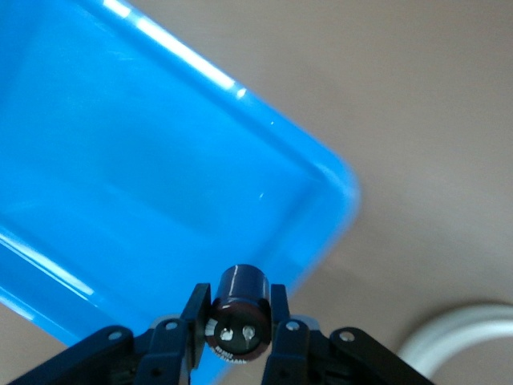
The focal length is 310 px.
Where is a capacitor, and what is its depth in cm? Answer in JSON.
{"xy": [236, 314], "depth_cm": 14.1}
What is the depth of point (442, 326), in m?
0.261
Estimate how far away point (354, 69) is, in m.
0.232
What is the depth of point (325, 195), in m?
0.237
